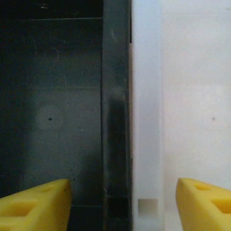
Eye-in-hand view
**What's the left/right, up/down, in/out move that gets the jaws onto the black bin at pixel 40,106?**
left by 2.4 inches, up by 0.7 inches, forward by 2.5 inches

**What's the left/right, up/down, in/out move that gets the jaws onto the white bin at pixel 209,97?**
right by 2.5 inches, up by 1.0 inches, forward by 2.4 inches

